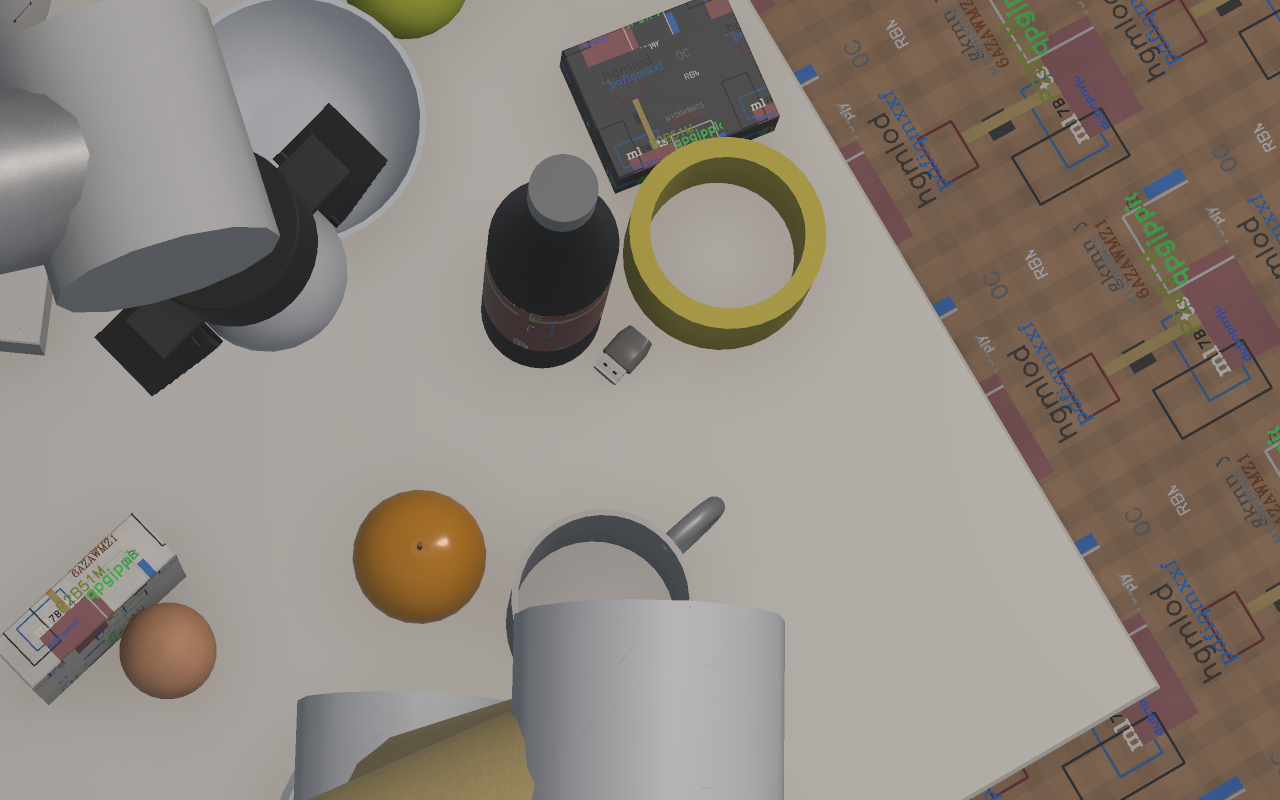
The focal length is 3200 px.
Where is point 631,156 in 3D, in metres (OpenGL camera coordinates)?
(-0.004, 0.120, -1.580)

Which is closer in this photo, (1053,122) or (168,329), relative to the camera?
(168,329)

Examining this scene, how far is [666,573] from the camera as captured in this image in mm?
1542

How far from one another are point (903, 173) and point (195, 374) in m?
1.050

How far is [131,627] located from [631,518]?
24.3 centimetres

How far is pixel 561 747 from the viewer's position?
104.7 centimetres

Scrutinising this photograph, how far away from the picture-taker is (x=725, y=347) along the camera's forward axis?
1.588m

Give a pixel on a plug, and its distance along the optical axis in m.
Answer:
[623, 354], 1.580 m

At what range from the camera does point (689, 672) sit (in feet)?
3.422

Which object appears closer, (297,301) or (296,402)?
(297,301)

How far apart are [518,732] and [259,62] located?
612mm

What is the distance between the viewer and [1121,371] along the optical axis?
8.195 ft

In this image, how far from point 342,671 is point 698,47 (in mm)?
355

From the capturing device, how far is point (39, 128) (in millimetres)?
1089

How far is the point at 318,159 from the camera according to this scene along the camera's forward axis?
128.7 cm

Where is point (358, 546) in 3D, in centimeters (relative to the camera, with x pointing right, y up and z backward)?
(-13.4, -7.0, -151.8)

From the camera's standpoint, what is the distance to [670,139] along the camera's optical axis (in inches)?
62.33

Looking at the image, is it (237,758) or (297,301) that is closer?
(297,301)
